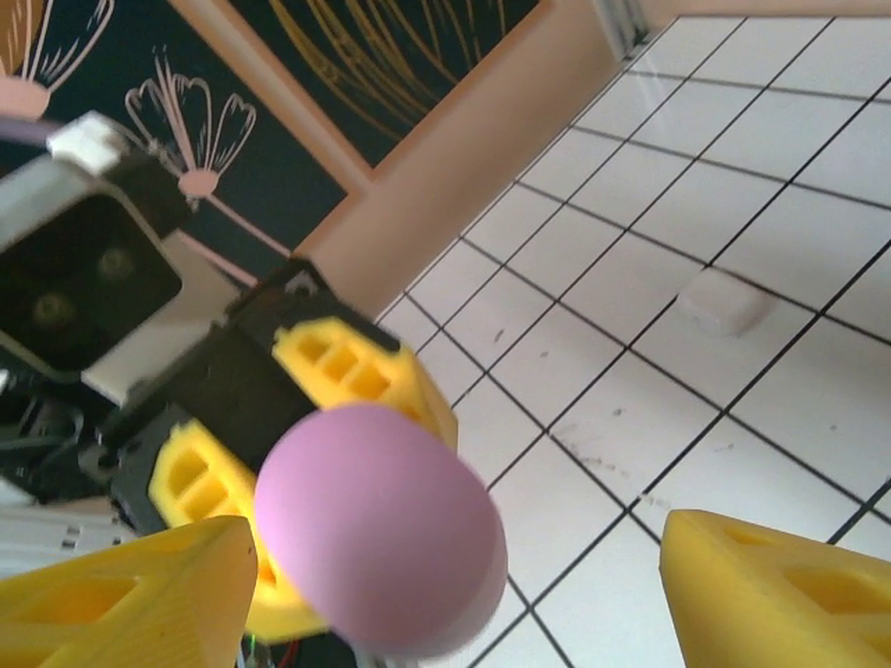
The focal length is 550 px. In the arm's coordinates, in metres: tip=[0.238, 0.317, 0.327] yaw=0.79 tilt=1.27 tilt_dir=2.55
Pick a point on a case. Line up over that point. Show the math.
Case: at (376, 522)
Going straight down, the gripper lands at: (497, 568)
Offset right in the picture ≈ -0.018 m
Offset up in the picture ≈ 0.008 m
Picture right, in the arm's axes = (cos(yaw), sin(yaw)) = (cos(0.79), sin(0.79)) = (0.704, 0.710)
Picture up, in the arm's axes = (-sin(yaw), cos(yaw)) = (-0.710, 0.704)
Move = offset right × picture right + offset up × picture up = -0.018 × (0.704, 0.710) + 0.008 × (-0.710, 0.704) = (-0.018, -0.007) m
Target = tip + move = (0.238, 0.317) + (-0.018, -0.007) = (0.220, 0.310) m
Length of the move = √((-0.018)² + (-0.007)²) = 0.019 m
Lined up before the move (within 0.02 m)? 0.019 < 0.02, so yes
